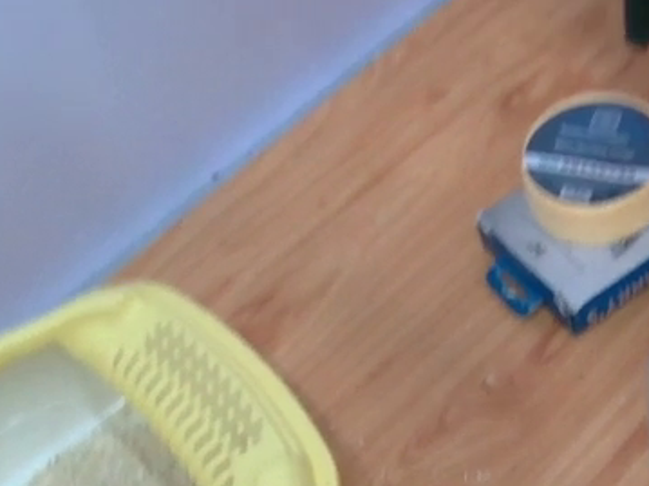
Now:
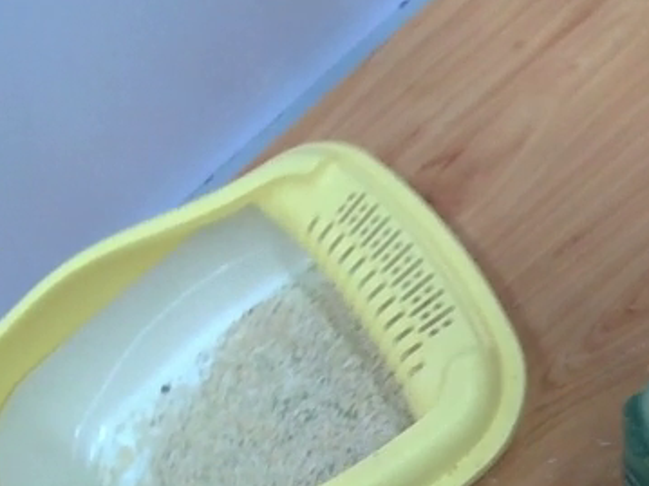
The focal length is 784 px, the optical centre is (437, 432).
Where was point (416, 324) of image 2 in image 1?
[225, 443]
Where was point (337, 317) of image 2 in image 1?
[150, 456]
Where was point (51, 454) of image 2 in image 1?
out of view
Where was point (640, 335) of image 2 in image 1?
[454, 446]
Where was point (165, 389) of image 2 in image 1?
out of view
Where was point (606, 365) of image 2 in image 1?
[424, 478]
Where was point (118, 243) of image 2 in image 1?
out of view
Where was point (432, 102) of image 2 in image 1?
[244, 254]
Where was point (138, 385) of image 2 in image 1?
out of view
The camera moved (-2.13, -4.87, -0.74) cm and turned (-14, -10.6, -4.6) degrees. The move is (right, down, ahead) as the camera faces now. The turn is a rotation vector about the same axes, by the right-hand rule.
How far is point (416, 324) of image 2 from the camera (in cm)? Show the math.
Match in image 1: (225, 443)
Lens distortion: small
With the camera's turn undone = (225, 443) rotated by (14, 10.6, 4.6) degrees = (379, 239)
Disparity in y = 239 - 324 = -85 px
Pixels from centre = 239 - 432 = -193 px
Depth = (focal length * move down - pixels from centre * move ahead) / disparity = (784 * (-4.87) - (-193) * (-0.74)) / (-85) = (-3818.08 - 142.82) / (-85) = -3960.9 / (-85) = 46.6 cm
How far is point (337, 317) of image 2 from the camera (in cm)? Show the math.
Match in image 1: (150, 456)
Lens distortion: small
With the camera's turn undone = (150, 456) rotated by (14, 10.6, 4.6) degrees = (308, 248)
Disparity in y = 248 - 317 = -69 px
Pixels from centre = 248 - 432 = -184 px
Depth = (focal length * move down - pixels from centre * move ahead) / disparity = (784 * (-4.87) - (-184) * (-0.74)) / (-69) = (-3818.08 - 136.16) / (-69) = -3954.24 / (-69) = 57.3 cm
